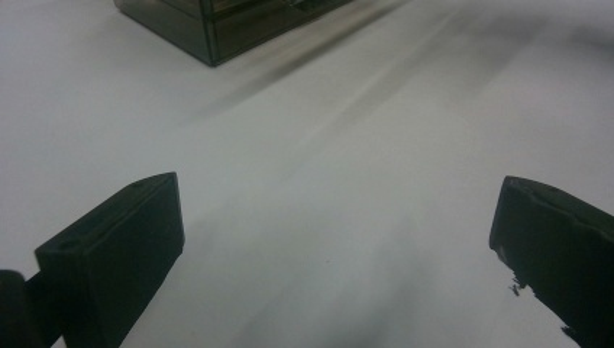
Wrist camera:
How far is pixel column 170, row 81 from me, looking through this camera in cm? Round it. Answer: 22
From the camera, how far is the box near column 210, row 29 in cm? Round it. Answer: 21
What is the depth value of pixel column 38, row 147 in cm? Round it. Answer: 17
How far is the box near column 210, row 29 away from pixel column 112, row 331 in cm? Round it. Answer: 20
